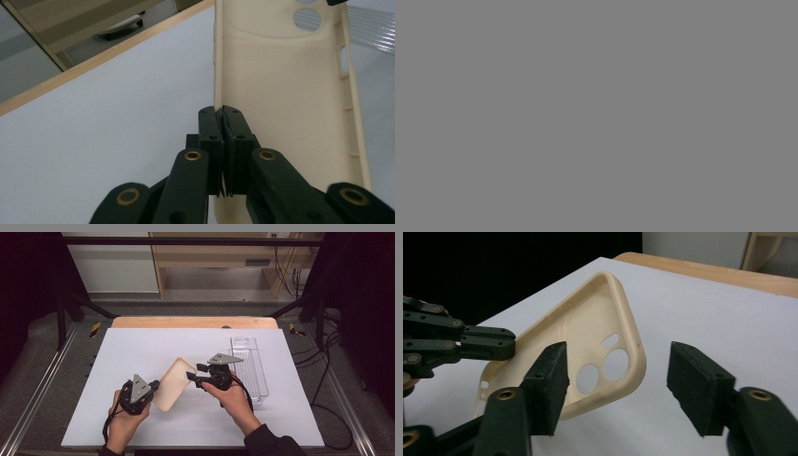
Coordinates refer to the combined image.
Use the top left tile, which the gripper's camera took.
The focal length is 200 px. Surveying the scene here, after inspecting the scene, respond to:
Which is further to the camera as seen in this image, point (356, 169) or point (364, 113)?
point (364, 113)

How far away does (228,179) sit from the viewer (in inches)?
2.99

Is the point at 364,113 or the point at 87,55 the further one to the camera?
the point at 87,55

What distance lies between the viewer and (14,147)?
0.929 ft

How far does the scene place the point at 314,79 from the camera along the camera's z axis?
114 mm

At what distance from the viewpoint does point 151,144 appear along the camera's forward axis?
0.774ft

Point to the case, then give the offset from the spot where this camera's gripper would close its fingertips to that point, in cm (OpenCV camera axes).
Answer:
(283,93), offset (3.8, -1.7, -0.2)

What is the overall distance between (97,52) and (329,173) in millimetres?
2008

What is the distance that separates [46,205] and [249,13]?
264 millimetres

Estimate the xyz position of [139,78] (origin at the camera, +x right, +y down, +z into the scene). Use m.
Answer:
(-0.096, -0.056, 0.331)

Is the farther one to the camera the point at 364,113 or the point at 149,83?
the point at 149,83

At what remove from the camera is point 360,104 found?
0.21 m

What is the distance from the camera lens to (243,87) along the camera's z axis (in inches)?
4.40

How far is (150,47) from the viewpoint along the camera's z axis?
388 millimetres

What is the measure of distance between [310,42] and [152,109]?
20.5cm

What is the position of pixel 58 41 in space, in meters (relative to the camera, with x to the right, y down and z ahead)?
(-0.833, -0.420, 1.196)

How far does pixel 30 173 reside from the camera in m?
0.25

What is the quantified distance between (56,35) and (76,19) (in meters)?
0.15
